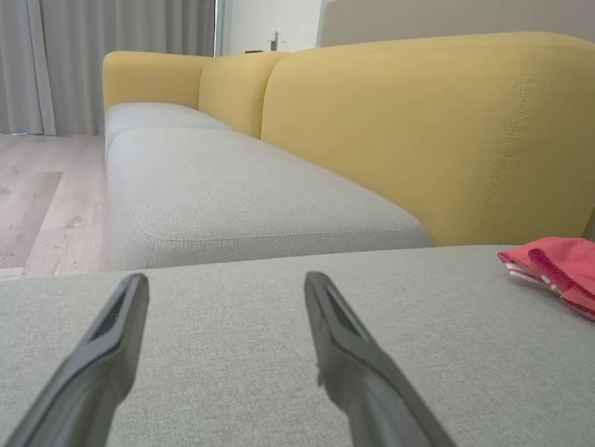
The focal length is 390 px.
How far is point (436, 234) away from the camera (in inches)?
32.09

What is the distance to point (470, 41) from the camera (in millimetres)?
834

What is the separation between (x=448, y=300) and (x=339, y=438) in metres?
0.212

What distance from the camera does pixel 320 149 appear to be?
1.210m

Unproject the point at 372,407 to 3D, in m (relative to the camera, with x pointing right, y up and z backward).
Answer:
(0.013, -0.032, -0.069)

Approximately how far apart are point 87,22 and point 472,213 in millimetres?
3330

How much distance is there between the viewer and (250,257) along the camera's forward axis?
58.7 cm

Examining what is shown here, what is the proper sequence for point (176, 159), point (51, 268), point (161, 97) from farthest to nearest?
point (161, 97)
point (51, 268)
point (176, 159)

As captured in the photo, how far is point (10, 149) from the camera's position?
92.44 inches

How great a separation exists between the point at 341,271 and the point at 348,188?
1.525 ft

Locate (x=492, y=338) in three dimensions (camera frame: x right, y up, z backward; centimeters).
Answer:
(15.0, -9.0, -32.8)

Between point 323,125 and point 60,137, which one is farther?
point 60,137

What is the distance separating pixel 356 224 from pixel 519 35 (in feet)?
1.430

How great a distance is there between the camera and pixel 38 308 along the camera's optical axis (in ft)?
0.900

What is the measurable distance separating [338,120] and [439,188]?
1.384 ft

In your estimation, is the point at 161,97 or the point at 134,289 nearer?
the point at 134,289

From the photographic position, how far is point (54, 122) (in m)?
2.989

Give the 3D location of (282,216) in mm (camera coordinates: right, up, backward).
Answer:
(-26, 11, -653)

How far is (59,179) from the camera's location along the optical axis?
6.092 ft

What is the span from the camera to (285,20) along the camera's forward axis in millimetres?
2149

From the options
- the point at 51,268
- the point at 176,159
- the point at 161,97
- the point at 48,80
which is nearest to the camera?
the point at 176,159

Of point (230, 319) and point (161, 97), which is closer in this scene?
point (230, 319)

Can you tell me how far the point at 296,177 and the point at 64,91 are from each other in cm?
302.9
